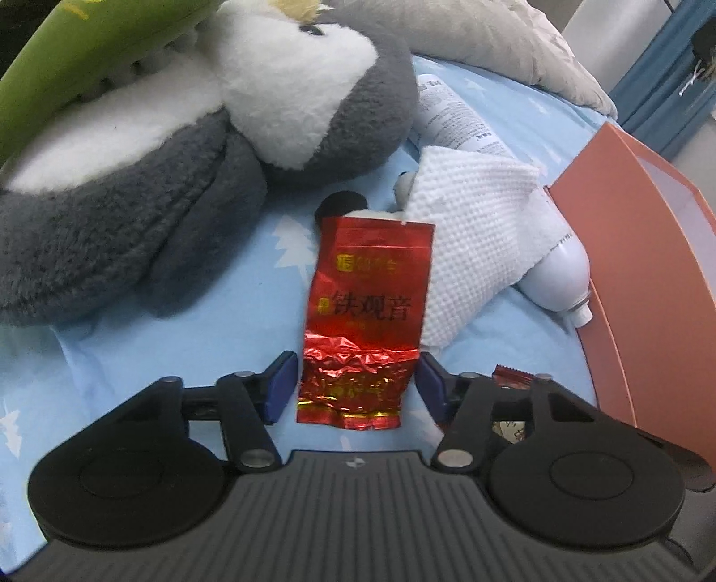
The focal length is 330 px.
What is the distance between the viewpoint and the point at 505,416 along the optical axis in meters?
0.087

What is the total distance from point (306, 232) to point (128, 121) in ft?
0.391

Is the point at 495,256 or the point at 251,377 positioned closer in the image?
the point at 251,377

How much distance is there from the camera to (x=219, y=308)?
0.162 meters

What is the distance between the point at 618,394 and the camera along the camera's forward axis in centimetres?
18.2

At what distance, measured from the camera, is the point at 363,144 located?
16.2 centimetres

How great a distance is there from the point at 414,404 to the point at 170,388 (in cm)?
12.6

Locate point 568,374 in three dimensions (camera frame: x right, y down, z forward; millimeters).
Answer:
(154, 68, 203)

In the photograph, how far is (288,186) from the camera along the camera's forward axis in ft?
0.665

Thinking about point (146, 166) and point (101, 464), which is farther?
point (146, 166)

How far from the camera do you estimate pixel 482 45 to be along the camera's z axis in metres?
0.347

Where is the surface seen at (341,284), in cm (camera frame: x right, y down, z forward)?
(-0.7, 0.2, 14.0)

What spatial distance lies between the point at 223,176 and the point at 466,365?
167 millimetres

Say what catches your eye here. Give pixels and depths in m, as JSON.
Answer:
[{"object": "red foil tea packet", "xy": [365, 313], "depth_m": 0.140}, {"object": "white textured cloth", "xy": [470, 233], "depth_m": 0.153}, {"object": "white spray bottle", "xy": [559, 278], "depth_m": 0.194}]

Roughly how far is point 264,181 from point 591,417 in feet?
0.556

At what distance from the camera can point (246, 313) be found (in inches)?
6.52

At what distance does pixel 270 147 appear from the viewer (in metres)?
0.147

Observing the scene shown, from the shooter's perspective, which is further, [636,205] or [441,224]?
[636,205]
